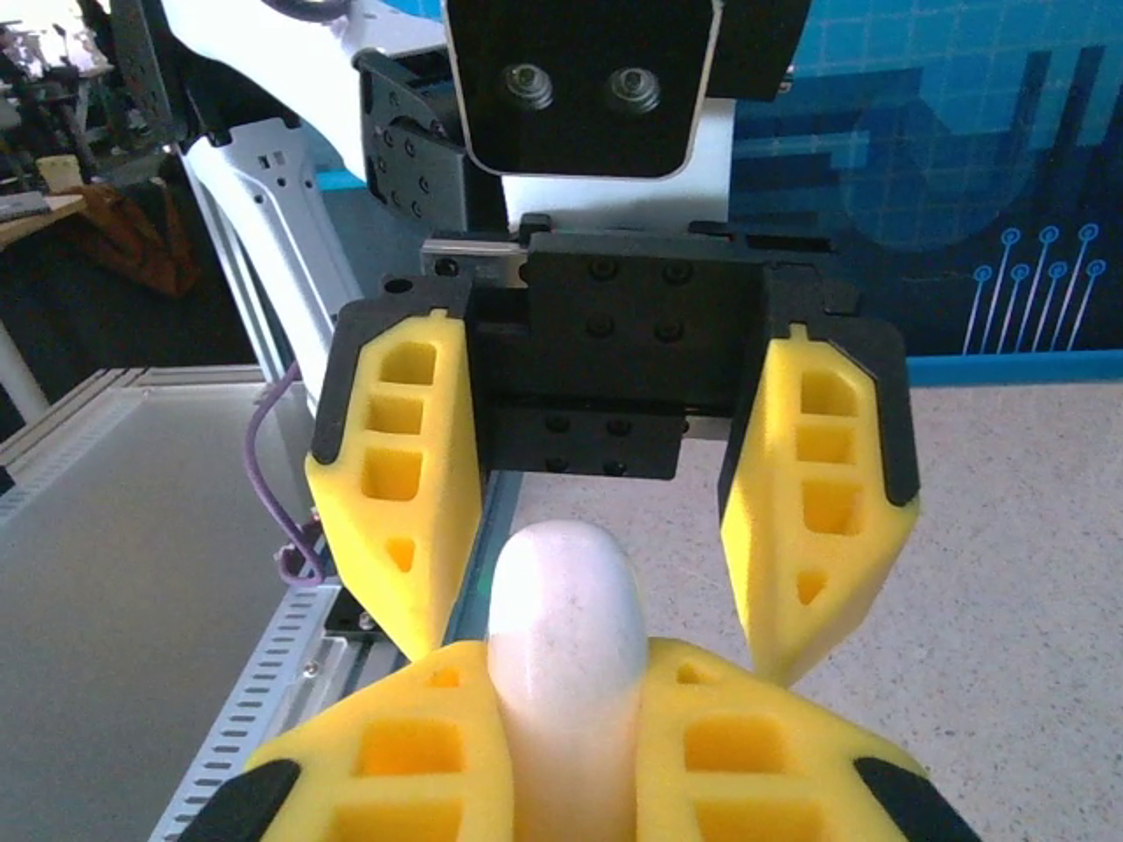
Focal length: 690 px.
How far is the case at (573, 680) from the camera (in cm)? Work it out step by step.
Physical span: about 1.7 cm
Edges: (492, 680), (643, 680)
Span in the image = 643 - 492 = 151 px
Depth = focal length * physical span / span in the image = 690 * 1.7 / 151 = 7.8 cm
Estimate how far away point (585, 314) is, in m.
0.16
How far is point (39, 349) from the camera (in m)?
1.90
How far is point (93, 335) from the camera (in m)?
2.02
